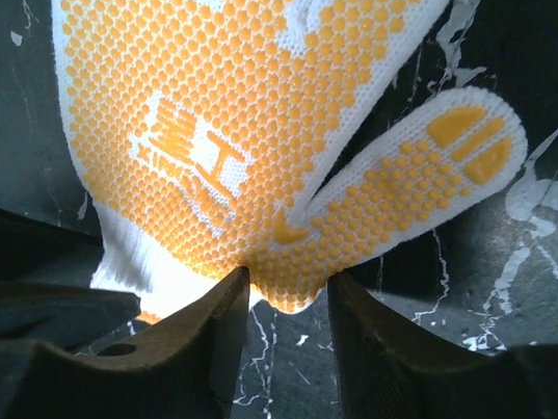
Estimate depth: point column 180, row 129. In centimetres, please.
13.6
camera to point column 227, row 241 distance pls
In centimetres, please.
14.6
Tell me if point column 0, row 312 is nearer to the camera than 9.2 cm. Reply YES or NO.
NO
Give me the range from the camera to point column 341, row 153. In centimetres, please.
12.1
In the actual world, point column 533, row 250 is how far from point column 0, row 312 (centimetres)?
16.5
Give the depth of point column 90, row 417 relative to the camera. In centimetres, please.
4.3
